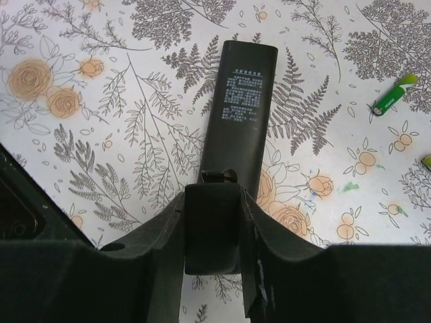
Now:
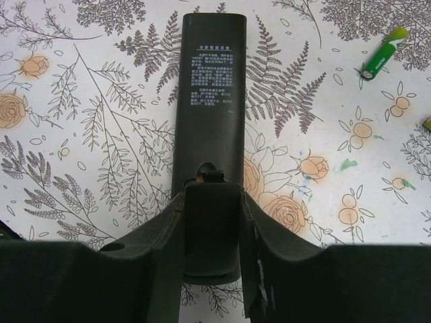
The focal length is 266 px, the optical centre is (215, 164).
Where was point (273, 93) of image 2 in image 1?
[292, 117]
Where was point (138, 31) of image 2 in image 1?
[183, 49]
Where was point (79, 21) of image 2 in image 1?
[134, 34]
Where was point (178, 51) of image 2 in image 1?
[215, 70]
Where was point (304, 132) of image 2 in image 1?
[316, 154]
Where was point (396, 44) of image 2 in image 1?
[405, 88]
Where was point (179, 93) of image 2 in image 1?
[212, 107]
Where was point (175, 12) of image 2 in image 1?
[216, 36]
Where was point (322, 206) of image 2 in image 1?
[324, 220]
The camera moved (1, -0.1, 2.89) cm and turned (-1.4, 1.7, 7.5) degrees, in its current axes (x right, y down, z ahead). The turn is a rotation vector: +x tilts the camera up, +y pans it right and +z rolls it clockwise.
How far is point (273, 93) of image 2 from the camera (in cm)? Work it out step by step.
In image 1: (292, 117)
Lens distortion: small
Corrected for the turn = (292, 117) rotated by (1.4, -1.7, -7.5) degrees = (277, 102)
Parallax in y = 102 - 93 = 9 px, too small to triangulate
Depth by eye ≈ 19.0 cm
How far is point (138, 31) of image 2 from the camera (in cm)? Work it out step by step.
In image 1: (183, 49)
Lens distortion: small
Corrected for the turn = (183, 49) rotated by (1.4, -1.7, -7.5) degrees = (159, 46)
Parallax in x = 159 - 138 = 21 px
Pixels from centre = 159 - 215 = -56 px
Depth = (focal length × move right - pixels from centre × move ahead) / parallax = (266 × 1 - (-56) × 2.89) / 21 = (266 - (-161.84)) / 21 = 427.84 / 21 = 20.4 cm
